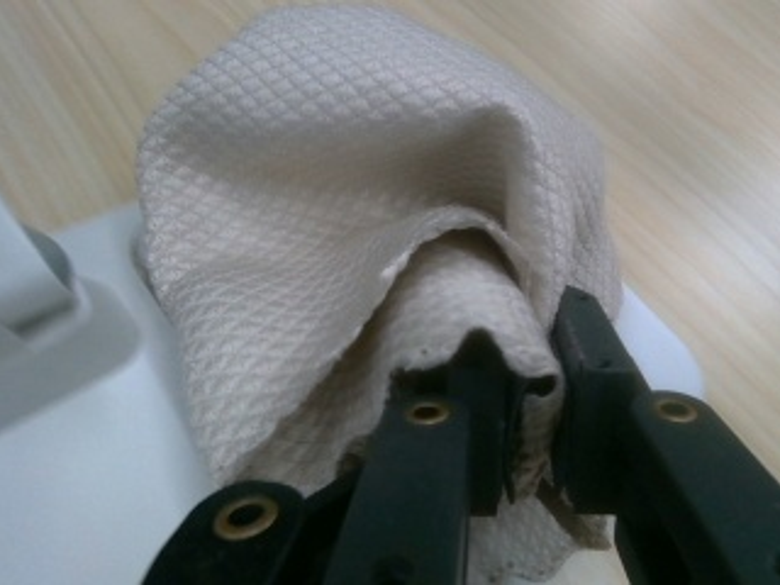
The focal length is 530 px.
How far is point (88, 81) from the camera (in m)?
0.16
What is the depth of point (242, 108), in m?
0.08
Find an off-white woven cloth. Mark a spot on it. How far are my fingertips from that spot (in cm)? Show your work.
Where the fingertips would meet: at (513, 323), depth ≈ 11.2 cm
Off-white woven cloth: at (371, 179), depth ≈ 9.1 cm
Ahead = object depth − fingertip depth = 9.1 − 11.2 = -2.1 cm
Right of the fingertips ≈ -2.6 cm
Down from the fingertips ≈ -2.6 cm
Total distance = √(ahead² + right² + down²) = √((-2.1)² + (-2.6)² + (-2.6)²) = 4.2 cm
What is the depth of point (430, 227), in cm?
8.5
